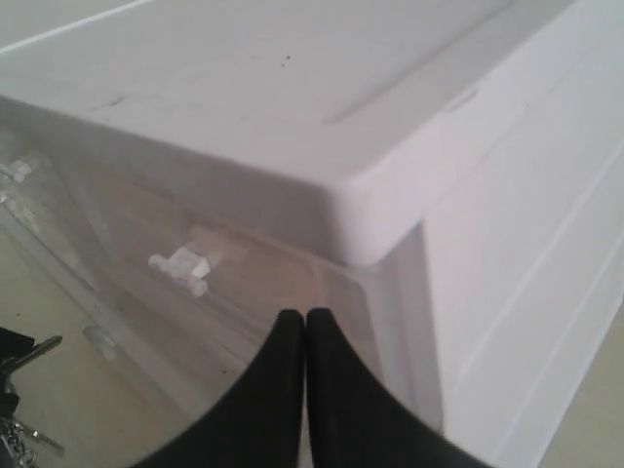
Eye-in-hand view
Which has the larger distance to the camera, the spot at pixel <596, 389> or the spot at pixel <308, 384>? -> The spot at pixel <596, 389> is further.
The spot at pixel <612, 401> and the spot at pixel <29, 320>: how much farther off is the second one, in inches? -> By about 6.6 inches.
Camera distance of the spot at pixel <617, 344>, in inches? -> Looks like 11.6 inches.
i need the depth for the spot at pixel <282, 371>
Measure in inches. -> Looks like 3.3 inches.
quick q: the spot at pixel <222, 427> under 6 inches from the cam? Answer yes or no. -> Yes.
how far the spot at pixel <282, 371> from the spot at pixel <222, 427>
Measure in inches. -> roughly 0.7 inches
